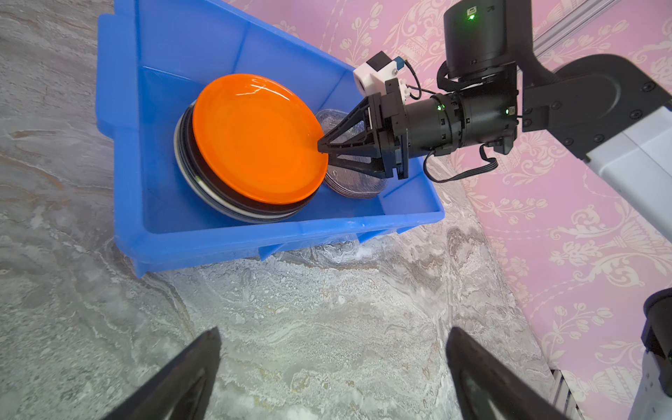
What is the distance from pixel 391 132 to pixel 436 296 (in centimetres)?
31.2

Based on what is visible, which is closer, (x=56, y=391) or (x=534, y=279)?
(x=56, y=391)

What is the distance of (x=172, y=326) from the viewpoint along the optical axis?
191mm

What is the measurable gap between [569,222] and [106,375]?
2.842 feet

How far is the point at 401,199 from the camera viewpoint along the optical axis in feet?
1.289

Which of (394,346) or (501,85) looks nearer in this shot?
(501,85)

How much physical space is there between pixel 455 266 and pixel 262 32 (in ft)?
1.679

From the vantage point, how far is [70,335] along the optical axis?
158 mm

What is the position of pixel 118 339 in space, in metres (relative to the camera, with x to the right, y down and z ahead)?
(-0.156, 0.090, 0.171)

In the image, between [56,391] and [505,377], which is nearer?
[505,377]

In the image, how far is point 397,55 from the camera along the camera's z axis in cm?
53.8

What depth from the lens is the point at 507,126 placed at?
8.93 inches

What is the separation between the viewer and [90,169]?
20.1 centimetres

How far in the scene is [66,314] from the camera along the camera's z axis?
161mm

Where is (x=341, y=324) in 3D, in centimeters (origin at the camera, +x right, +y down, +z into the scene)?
(1.0, 13.3, 28.2)

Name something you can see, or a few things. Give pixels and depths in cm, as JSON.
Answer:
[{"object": "orange plate", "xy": [255, 138], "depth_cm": 26.2}, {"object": "plastic bin", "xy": [123, 145], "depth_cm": 13.5}]

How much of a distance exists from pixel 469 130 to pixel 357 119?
0.375 feet

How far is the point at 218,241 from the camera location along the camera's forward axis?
0.473 feet
